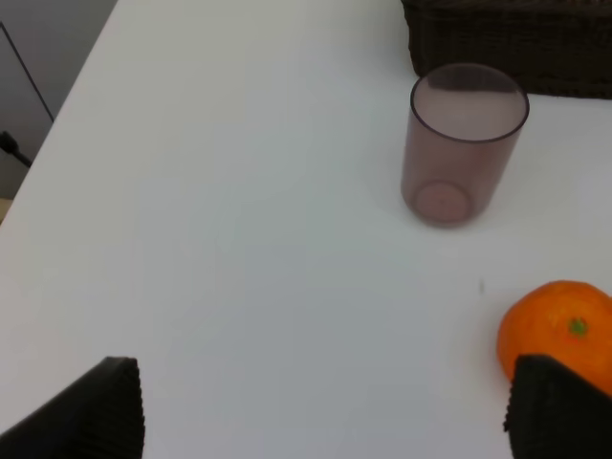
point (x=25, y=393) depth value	35.0 centimeters
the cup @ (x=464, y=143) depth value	33.6 centimeters
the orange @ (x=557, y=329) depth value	31.7 centimeters
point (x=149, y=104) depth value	47.9 centimeters
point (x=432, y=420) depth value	34.4 centimeters
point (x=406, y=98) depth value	48.5 centimeters
